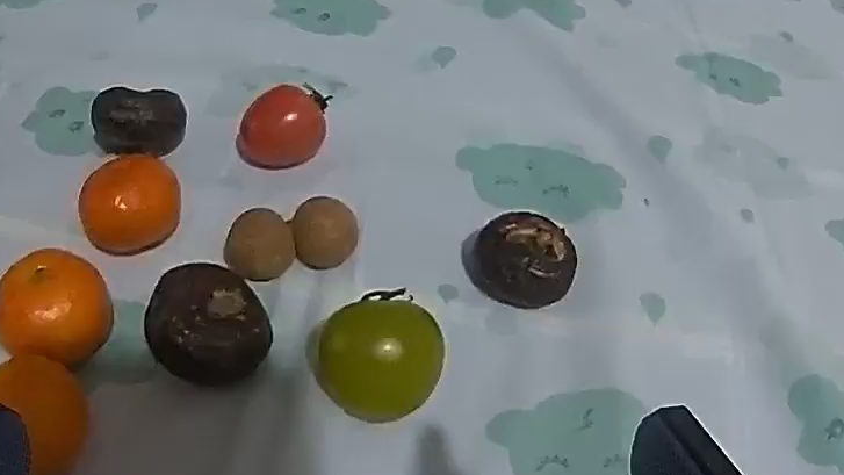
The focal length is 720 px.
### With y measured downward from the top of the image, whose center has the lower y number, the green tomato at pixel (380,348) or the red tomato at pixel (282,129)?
The red tomato.

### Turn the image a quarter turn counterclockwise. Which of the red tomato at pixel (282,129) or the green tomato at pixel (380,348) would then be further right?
The green tomato.

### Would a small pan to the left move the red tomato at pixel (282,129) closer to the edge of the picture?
No.

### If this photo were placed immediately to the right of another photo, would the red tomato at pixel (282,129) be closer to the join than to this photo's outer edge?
Yes.

